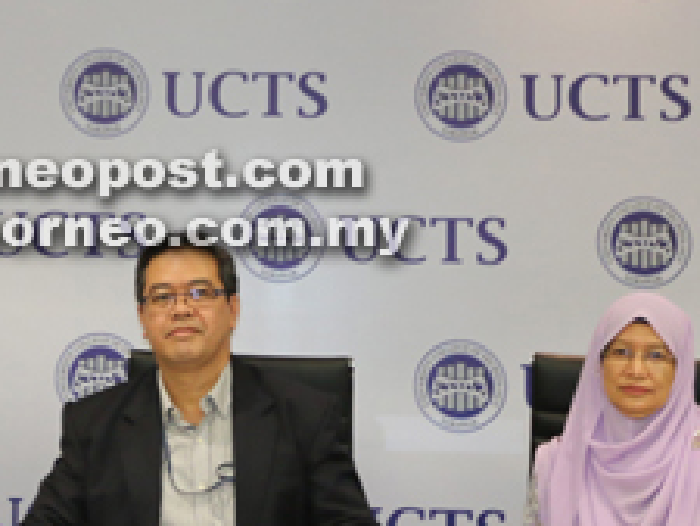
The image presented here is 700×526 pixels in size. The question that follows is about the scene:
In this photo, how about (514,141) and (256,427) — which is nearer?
(256,427)

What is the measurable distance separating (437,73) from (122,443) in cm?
171

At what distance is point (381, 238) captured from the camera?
425 centimetres

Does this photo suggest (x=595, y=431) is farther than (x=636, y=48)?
No

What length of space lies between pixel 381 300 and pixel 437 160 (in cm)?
39

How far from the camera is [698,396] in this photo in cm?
358

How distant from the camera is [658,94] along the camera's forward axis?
4.34 metres

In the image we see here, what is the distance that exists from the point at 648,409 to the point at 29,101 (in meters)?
1.85

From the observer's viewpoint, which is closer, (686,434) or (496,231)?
(686,434)

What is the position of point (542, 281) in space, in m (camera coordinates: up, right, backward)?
(-0.05, 0.49, -4.28)

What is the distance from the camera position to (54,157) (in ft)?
13.8

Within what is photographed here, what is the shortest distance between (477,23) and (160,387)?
171cm

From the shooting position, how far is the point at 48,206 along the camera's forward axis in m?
4.20

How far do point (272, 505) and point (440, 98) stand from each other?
1.67 metres

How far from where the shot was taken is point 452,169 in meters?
4.28

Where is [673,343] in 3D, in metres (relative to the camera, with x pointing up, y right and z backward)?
(-0.15, 0.61, -3.26)

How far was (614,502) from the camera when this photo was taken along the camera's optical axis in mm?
3251

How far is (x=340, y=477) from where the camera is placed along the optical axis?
293 cm

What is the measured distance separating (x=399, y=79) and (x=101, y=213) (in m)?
0.86

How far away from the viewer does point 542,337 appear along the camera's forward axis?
427cm

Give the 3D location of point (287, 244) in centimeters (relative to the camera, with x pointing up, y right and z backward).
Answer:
(5, -16, -423)
